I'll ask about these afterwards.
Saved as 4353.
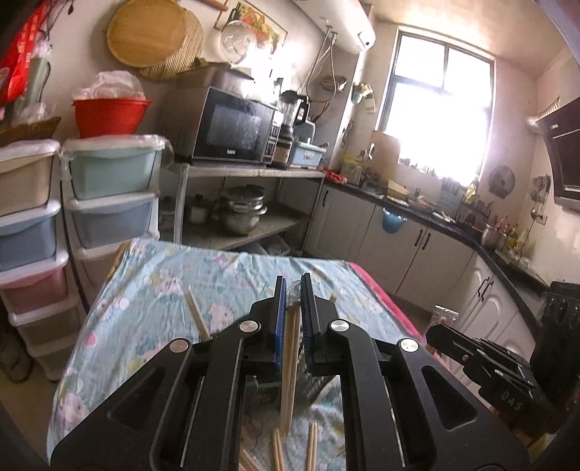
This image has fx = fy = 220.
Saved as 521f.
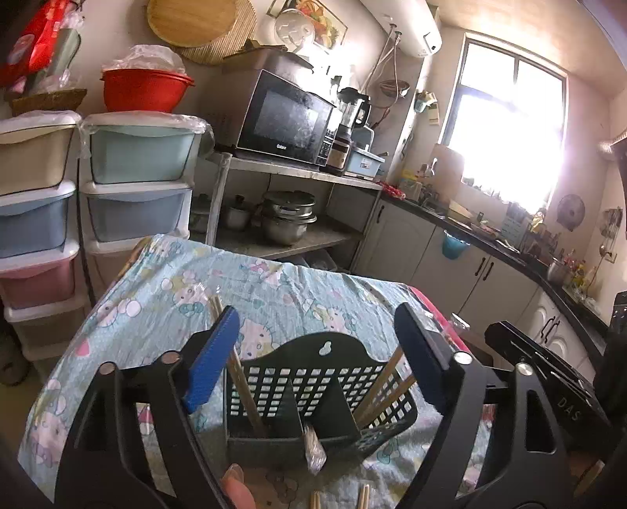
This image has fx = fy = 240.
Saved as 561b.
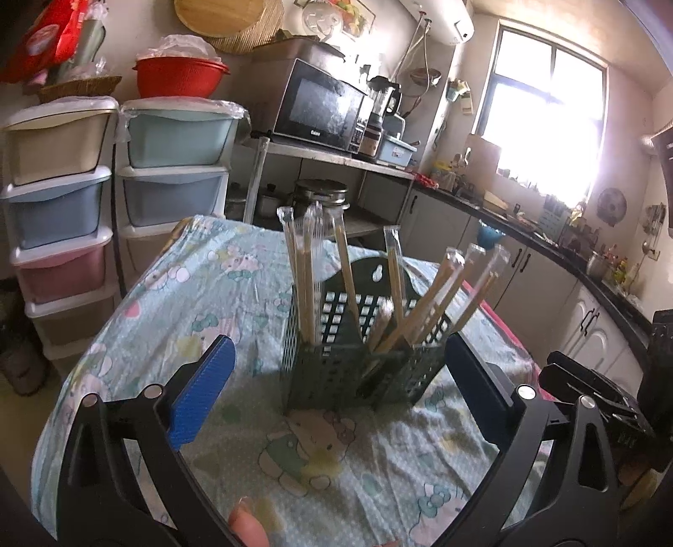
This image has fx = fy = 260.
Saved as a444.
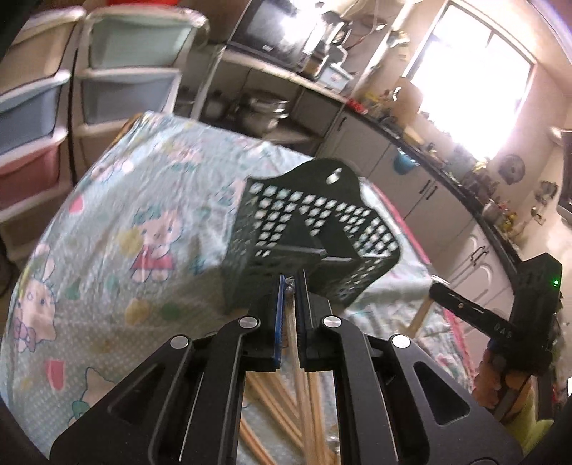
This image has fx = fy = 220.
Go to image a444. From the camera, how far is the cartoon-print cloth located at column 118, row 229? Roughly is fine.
Looks like 21 cm.

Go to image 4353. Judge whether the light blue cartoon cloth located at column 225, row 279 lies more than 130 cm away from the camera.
No

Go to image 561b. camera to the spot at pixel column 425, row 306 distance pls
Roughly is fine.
I'd estimate 24 cm.

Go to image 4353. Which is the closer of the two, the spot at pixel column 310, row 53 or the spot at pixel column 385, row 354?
The spot at pixel column 385, row 354, it seems.

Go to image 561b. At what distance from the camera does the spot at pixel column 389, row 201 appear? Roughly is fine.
Its depth is about 168 cm.

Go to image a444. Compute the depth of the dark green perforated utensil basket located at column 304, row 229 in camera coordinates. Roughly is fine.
Roughly 21 cm.

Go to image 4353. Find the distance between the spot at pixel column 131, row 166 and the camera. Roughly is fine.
I'd estimate 51 cm.

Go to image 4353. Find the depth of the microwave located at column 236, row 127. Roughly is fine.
About 78 cm.

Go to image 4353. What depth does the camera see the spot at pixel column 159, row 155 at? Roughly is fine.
I'd say 61 cm.

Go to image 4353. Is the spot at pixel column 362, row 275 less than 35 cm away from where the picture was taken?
No

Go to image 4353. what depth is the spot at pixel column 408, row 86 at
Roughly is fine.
That's 166 cm.

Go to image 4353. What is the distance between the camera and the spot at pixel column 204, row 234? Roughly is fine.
Estimated at 100 cm.

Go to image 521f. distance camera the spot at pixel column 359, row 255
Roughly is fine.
Depth: 169 cm.

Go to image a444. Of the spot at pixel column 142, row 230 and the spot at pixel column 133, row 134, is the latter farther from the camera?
Yes

